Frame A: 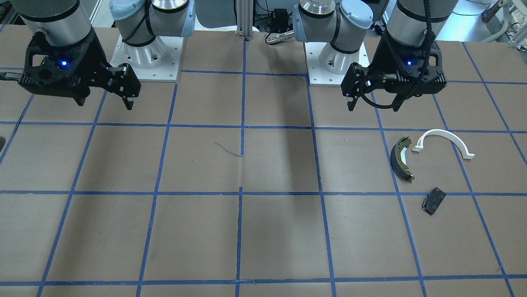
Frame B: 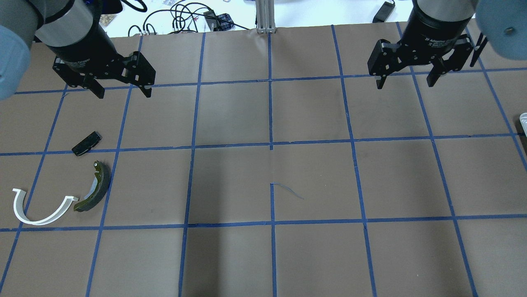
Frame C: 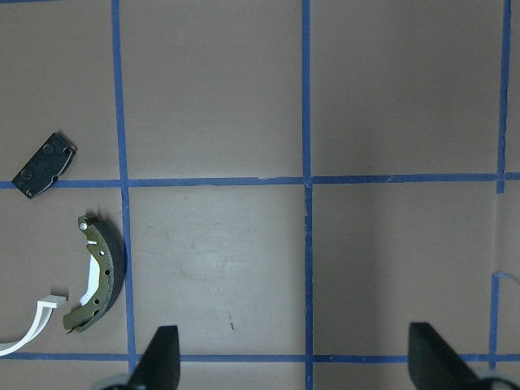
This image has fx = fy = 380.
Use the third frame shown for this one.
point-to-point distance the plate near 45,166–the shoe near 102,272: 15.5 centimetres
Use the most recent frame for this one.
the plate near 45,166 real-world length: 9.2 centimetres
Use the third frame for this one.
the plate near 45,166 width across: 4.1 centimetres
